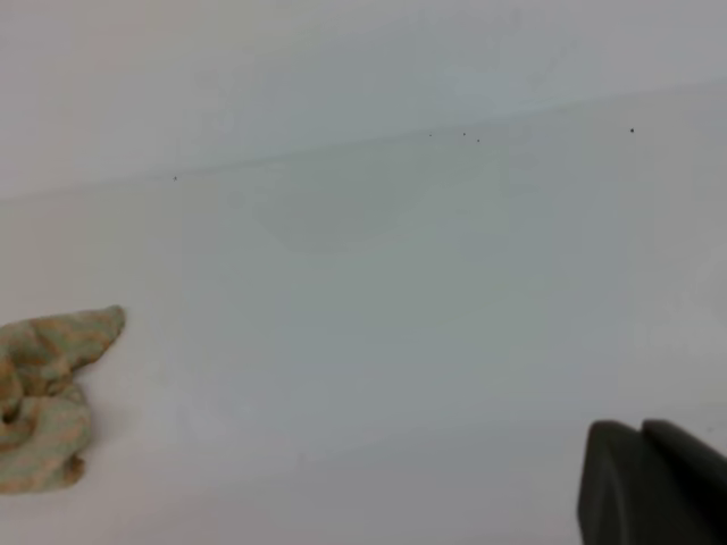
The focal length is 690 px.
the rag at (46, 397) camera depth	16.0 inches
lens-to-surface at (560, 416) distance	14.2 inches
farther from viewpoint the surface at (500, 416) vs the surface at (123, 317)	The surface at (123, 317)
the surface at (316, 428) distance from viewpoint	14.8 inches
front-most of the surface at (352, 517), the surface at (568, 281)	The surface at (352, 517)
depth of the surface at (642, 215)	18.2 inches
